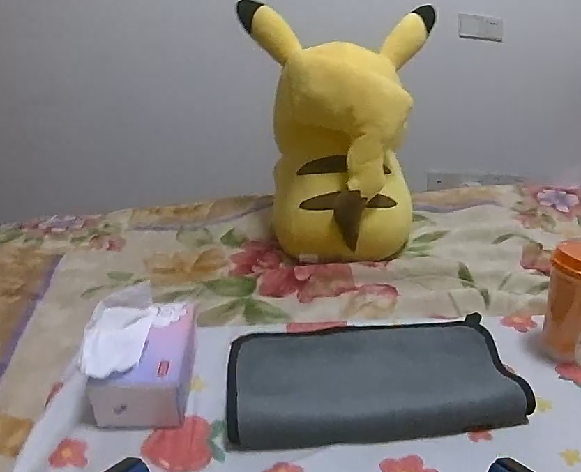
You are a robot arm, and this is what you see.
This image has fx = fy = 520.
nearest pick (pixel (365,298), pixel (566,175)) = pixel (365,298)
lens-to-pixel (554,180) distance (metres) = 1.93
camera proximity pixel (356,21) vs pixel (190,281) = pixel (190,281)
pixel (263,135) camera range (metres) = 1.80
